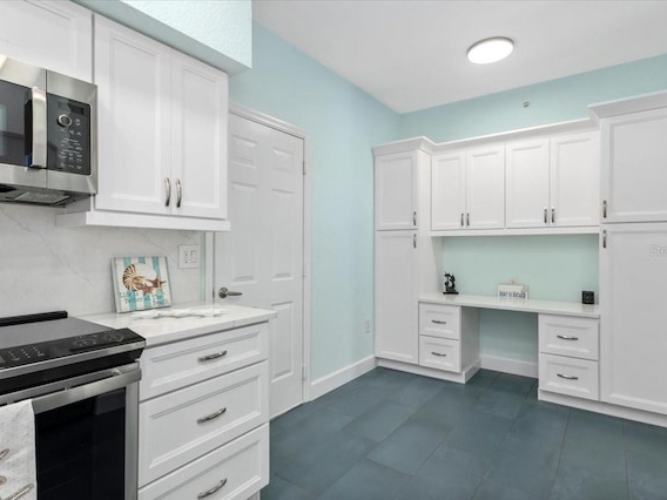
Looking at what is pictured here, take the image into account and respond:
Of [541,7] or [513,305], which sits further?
[513,305]

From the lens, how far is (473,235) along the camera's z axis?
12.1 feet

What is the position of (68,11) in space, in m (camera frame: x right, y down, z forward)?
(-1.00, -0.91, 1.42)

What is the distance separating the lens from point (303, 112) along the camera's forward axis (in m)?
3.04

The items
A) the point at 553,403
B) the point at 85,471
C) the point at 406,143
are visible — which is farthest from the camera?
the point at 406,143

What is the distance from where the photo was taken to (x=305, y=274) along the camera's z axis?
9.92ft

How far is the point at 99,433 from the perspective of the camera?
47.2 inches

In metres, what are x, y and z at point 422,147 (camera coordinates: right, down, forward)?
(0.87, -1.01, 3.69)

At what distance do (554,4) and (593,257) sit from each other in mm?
2064

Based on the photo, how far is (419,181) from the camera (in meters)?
3.67

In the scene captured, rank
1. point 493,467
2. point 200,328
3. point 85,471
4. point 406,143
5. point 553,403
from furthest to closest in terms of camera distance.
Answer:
point 406,143
point 553,403
point 493,467
point 200,328
point 85,471

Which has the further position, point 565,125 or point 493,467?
point 565,125

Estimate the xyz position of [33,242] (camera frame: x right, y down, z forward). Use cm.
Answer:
(-125, -3, 156)

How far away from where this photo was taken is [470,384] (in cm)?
344

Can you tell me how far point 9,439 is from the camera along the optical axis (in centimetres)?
97

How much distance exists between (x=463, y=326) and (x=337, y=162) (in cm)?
191

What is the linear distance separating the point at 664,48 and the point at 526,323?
8.25 feet

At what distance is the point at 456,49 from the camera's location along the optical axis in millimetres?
2990

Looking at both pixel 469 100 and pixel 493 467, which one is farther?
pixel 469 100

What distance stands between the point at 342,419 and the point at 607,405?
2.00m

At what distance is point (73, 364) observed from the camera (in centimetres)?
111

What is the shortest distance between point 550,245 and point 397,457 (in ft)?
8.03

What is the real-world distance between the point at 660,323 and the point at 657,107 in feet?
4.92
